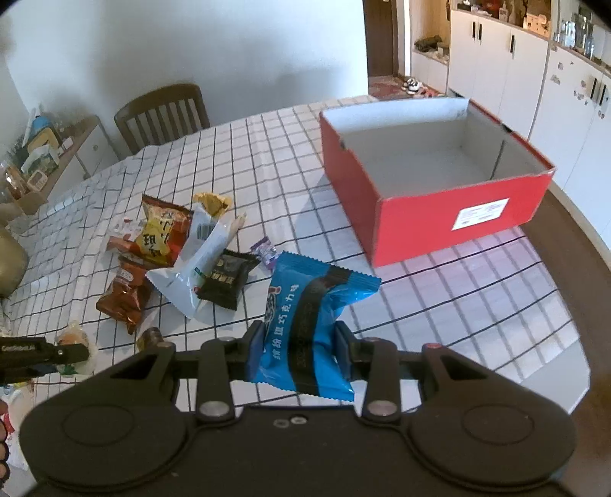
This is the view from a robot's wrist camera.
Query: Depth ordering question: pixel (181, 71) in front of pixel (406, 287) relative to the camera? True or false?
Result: False.
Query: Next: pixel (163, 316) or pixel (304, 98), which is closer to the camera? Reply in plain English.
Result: When pixel (163, 316) and pixel (304, 98) are compared by distance to the camera, the closer is pixel (163, 316).
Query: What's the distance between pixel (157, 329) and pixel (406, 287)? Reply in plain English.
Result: In the real scene, pixel (157, 329) and pixel (406, 287) are separated by 287mm, point to point.
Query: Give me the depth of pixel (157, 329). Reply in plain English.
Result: Measured from the camera, pixel (157, 329) is 291mm away.
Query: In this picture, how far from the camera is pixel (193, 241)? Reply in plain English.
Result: In this image, the depth of pixel (193, 241) is roughly 341mm.
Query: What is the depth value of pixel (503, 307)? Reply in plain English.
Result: The depth at pixel (503, 307) is 265mm.
